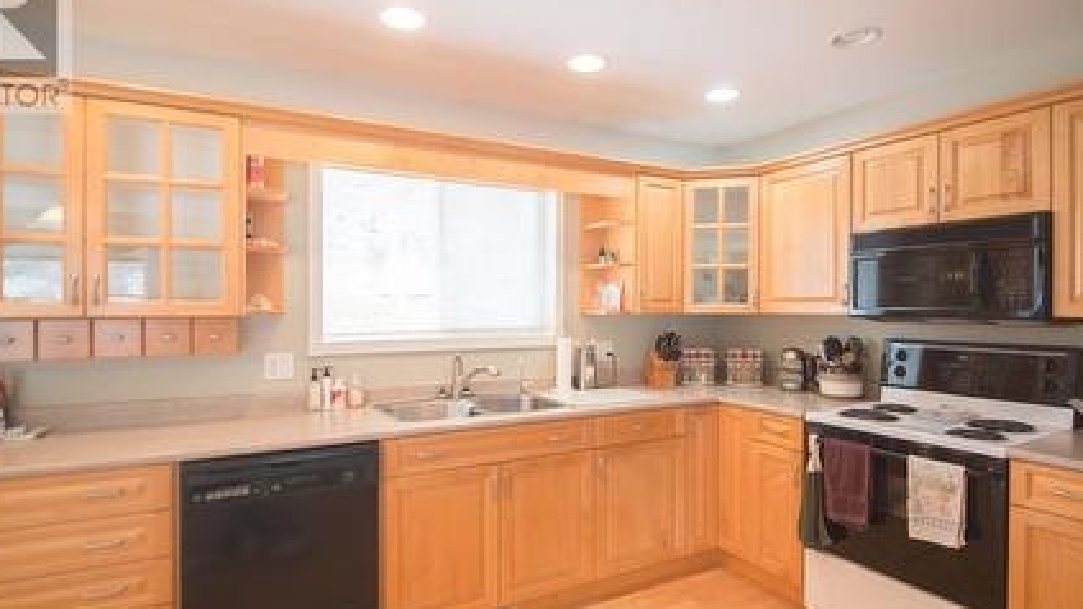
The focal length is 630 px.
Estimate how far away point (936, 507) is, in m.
2.271
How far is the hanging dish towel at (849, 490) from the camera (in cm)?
260.6
